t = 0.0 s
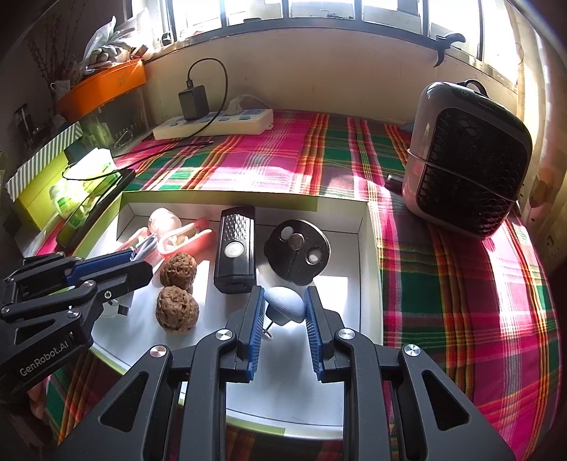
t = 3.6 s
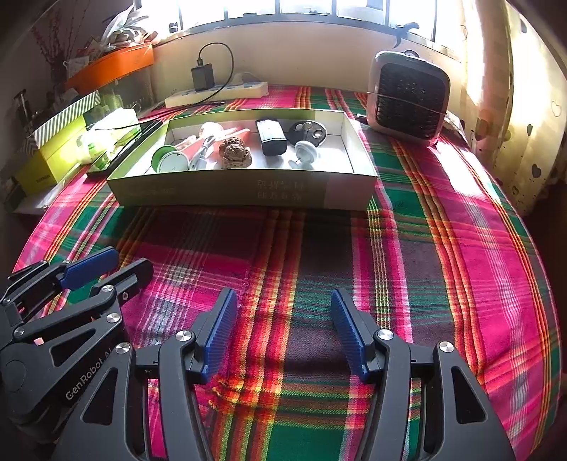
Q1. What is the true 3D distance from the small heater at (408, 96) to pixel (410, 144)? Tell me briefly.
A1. Roughly 7.6 cm in a straight line.

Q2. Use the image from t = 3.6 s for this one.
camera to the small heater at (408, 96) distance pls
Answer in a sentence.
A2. It's about 20.9 cm away.

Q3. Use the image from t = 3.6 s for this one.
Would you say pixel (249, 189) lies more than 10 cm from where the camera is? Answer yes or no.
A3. Yes

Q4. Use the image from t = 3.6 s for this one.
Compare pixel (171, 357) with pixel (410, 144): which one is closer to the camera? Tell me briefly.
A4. Going with pixel (171, 357).

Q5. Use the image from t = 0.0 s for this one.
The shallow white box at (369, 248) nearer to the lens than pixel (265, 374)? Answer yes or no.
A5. No

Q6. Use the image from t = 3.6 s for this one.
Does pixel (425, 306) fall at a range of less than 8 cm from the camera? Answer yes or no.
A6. No

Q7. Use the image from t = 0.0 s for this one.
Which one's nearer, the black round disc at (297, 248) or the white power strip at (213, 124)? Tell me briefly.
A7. Looks like the black round disc.

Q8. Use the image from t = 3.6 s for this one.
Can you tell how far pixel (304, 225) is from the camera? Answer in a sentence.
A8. I'd say 16.4 cm.

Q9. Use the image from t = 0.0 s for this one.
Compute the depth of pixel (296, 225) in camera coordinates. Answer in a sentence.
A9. It's roughly 15.1 cm from the lens.

